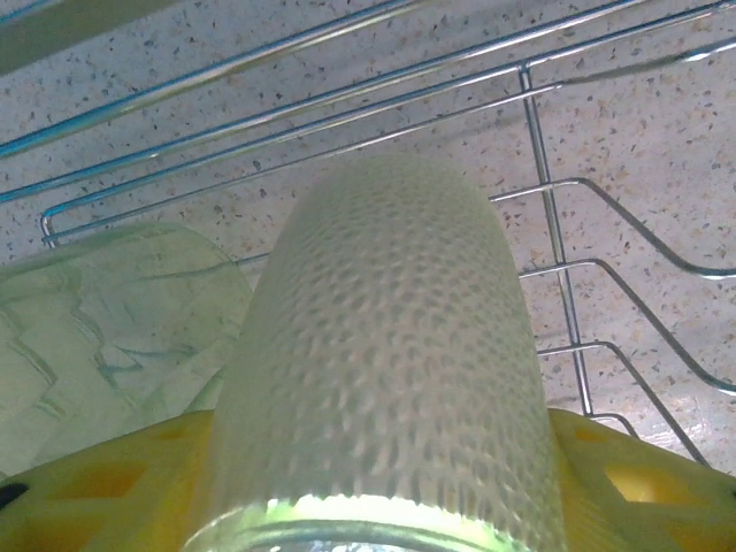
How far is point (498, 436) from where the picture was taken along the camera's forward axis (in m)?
0.06

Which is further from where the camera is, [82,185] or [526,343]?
[82,185]

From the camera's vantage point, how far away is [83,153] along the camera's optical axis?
7.84 inches

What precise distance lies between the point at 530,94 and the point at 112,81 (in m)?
0.17

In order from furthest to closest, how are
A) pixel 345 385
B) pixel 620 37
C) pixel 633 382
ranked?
pixel 633 382 > pixel 620 37 > pixel 345 385

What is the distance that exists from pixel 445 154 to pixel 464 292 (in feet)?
0.38

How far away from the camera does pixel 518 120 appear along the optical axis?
175 millimetres

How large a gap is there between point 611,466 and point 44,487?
84 mm

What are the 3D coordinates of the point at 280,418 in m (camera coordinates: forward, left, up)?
(0.062, 0.012, -0.020)

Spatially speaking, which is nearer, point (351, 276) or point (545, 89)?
point (351, 276)

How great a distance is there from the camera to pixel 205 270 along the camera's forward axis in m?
0.20

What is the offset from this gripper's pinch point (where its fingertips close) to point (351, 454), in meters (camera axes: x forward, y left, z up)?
(-0.036, 0.003, 0.011)

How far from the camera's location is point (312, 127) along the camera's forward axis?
183 millimetres

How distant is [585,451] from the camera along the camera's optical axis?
7.3 cm

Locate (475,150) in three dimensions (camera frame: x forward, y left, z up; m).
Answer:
(0.179, -0.043, 0.050)

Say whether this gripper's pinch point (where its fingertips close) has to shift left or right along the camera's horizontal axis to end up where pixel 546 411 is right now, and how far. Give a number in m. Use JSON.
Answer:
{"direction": "right", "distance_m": 0.031}

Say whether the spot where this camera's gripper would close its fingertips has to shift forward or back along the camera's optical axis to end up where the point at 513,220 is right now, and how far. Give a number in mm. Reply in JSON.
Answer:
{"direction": "forward", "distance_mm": 91}

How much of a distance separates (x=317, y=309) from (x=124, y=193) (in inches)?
6.68

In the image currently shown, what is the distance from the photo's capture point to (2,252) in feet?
0.71

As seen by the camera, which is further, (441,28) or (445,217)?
(441,28)

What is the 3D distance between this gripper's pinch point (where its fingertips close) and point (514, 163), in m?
0.13

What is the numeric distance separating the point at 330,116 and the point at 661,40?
0.13 meters

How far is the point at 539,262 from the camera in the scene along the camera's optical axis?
0.19 meters

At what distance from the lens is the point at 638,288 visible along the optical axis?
18.4 cm

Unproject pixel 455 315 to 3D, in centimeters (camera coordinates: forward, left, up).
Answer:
(7.4, -1.4, -0.7)

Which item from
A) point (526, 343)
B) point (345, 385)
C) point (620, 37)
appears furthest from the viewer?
point (620, 37)

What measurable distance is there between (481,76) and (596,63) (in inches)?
1.70
